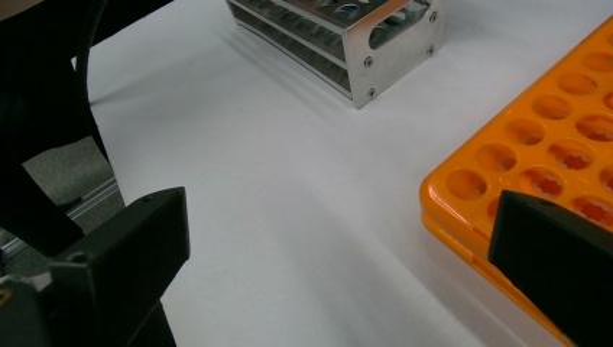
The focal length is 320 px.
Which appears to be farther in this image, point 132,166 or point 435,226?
point 132,166

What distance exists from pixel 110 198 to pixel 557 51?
4.592 feet

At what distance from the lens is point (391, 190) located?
218 mm

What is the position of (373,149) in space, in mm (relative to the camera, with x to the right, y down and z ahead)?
(52, -18, 242)

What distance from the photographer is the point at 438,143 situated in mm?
230

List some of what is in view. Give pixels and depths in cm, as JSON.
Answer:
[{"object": "metal rack", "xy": [391, 44], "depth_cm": 24.5}]

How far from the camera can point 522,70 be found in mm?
248

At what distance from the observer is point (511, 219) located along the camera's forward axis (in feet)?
0.273

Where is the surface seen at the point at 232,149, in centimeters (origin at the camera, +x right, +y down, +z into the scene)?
(-6.7, -2.1, 28.3)

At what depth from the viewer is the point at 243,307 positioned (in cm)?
19.9

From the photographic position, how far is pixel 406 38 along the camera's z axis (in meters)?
0.251

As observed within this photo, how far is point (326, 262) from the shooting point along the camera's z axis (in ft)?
0.661

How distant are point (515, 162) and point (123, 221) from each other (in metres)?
0.171

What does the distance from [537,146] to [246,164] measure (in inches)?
7.91

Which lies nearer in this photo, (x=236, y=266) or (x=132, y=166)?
(x=236, y=266)

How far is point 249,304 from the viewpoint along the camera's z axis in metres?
0.199

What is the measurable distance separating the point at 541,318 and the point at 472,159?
3.08 inches

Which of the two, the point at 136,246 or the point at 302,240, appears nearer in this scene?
the point at 136,246
